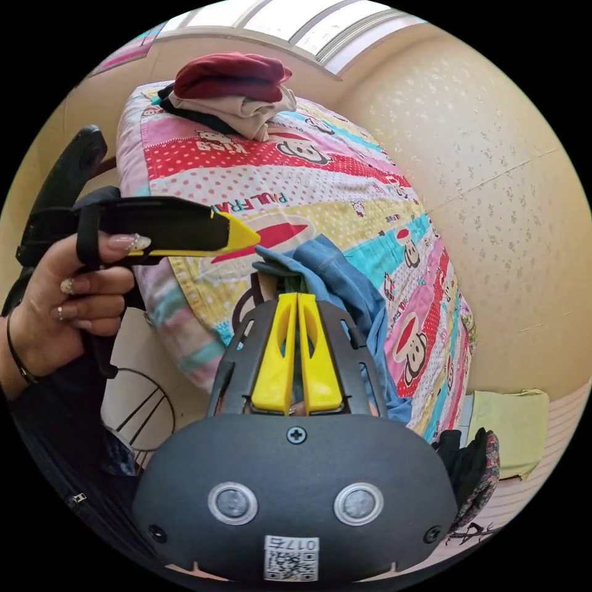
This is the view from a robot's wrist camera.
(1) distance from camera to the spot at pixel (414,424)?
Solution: Looks like 39.5 cm.
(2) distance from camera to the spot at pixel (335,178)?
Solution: Looks like 44.1 cm.
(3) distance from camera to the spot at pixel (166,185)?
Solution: Looks like 18.6 cm.
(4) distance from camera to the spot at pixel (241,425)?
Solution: Looks like 4.6 cm.
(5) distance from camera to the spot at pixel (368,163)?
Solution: Looks like 69.4 cm.
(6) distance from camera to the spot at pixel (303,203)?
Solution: Looks like 33.3 cm.
